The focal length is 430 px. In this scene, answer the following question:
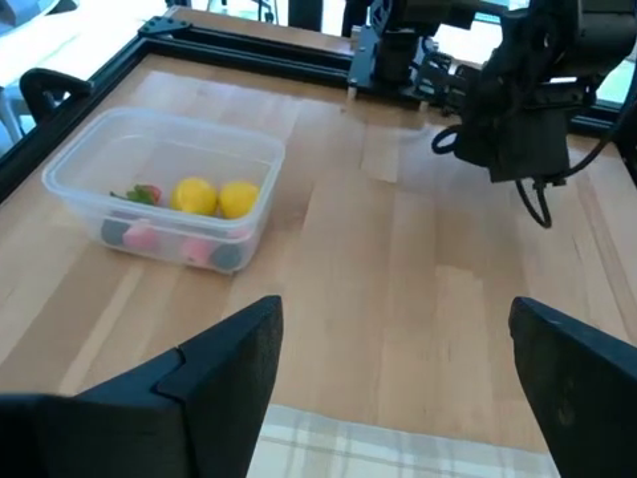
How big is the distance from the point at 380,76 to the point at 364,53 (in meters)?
0.070

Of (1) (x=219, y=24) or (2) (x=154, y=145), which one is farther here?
(1) (x=219, y=24)

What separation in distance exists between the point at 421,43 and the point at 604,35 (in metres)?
0.325

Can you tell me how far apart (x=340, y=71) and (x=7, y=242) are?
46.9 cm

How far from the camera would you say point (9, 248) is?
398mm

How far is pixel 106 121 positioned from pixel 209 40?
0.340m

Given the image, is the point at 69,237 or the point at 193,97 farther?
the point at 193,97

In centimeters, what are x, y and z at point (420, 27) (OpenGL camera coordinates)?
(13.6, 28.3, -56.6)

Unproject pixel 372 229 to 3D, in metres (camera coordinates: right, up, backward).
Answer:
(0.058, 0.011, -0.455)

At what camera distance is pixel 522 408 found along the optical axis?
33.6cm

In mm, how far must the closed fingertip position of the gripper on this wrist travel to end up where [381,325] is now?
277

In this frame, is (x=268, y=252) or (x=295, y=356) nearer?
(x=295, y=356)

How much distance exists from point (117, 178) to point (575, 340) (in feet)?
1.447

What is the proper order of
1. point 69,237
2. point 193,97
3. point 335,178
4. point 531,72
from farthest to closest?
point 193,97 → point 335,178 → point 69,237 → point 531,72

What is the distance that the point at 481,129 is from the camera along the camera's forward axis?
0.431 m

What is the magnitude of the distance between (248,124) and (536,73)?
34.4 cm

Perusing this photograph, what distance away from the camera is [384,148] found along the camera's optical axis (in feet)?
1.810

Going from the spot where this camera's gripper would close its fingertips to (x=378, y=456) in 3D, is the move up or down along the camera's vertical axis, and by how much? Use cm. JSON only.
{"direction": "down", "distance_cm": 12.5}

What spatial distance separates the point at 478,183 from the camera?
20.59 inches

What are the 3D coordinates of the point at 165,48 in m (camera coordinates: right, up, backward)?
(-0.223, 0.279, -0.646)

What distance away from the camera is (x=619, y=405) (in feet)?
0.206

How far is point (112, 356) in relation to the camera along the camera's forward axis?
34.0 cm

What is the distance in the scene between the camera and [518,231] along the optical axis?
1.553 feet

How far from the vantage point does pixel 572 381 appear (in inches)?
2.92

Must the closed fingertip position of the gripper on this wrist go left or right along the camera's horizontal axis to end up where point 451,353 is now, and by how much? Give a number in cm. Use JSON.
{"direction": "right", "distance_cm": 9.8}

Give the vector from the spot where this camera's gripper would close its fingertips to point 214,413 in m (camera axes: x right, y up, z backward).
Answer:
(-0.035, -0.008, 0.038)

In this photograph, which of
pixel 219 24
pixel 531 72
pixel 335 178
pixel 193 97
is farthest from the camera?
pixel 219 24
